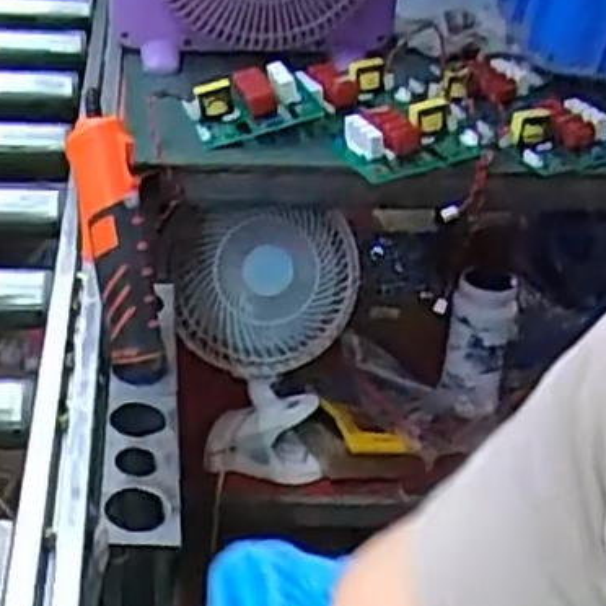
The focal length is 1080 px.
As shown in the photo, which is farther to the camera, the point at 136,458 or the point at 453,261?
the point at 453,261

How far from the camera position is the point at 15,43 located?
50.24 inches

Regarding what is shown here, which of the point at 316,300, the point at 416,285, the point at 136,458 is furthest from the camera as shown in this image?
the point at 416,285

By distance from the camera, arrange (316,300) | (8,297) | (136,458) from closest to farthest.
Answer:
1. (136,458)
2. (8,297)
3. (316,300)

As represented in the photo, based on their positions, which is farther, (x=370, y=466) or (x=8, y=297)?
(x=370, y=466)

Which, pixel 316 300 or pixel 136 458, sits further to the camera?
pixel 316 300

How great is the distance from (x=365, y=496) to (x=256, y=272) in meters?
0.292

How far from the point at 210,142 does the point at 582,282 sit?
2.459ft

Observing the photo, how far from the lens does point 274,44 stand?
113.9 cm

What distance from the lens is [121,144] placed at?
29.53 inches

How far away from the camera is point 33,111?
1202 millimetres

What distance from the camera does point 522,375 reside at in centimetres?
141.7

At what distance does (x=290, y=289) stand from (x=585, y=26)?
40.5 cm

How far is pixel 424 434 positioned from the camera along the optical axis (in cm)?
118.9

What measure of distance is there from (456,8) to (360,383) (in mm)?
449

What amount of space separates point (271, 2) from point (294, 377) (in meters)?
0.408

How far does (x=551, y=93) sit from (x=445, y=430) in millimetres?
371

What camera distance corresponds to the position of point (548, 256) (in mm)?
1526

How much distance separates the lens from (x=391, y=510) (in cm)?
122.8

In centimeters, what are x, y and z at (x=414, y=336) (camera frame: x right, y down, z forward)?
(14.5, 4.3, 144.4)

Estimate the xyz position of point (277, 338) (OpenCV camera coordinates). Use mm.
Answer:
(-27, 36, 1139)

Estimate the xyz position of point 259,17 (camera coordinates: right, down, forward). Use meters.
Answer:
(-0.045, -0.295, 1.111)

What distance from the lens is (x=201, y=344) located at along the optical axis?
1.138 meters
